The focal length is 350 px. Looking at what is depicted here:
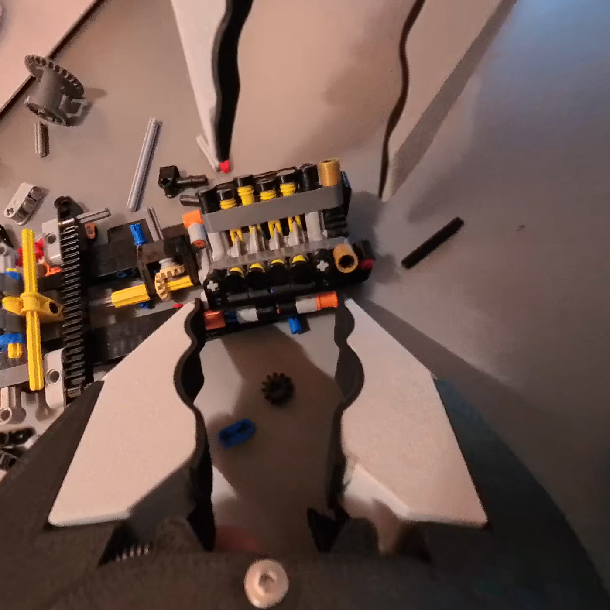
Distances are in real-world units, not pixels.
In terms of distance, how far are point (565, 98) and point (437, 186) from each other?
0.231 ft

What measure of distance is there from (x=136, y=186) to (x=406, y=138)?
13.5 centimetres

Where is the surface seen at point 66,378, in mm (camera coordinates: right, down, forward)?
(-96, 30, 129)

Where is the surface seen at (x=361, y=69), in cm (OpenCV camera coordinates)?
(2.7, -11.9, 20.0)

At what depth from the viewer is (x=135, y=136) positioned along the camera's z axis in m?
0.20

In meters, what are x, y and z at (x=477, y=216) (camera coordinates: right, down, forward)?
(0.073, -0.036, 0.167)

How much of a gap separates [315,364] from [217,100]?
102 mm

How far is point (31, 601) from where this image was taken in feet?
0.14

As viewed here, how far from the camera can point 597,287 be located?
0.15 m

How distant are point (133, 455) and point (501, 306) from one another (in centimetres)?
14.6

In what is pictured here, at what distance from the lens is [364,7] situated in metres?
0.21

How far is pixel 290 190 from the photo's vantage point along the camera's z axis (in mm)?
137

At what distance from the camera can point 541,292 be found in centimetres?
15.3

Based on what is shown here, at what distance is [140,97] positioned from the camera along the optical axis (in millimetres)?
207

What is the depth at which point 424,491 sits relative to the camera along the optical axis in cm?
6.4

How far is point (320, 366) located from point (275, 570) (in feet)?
0.33

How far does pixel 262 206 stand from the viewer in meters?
0.14
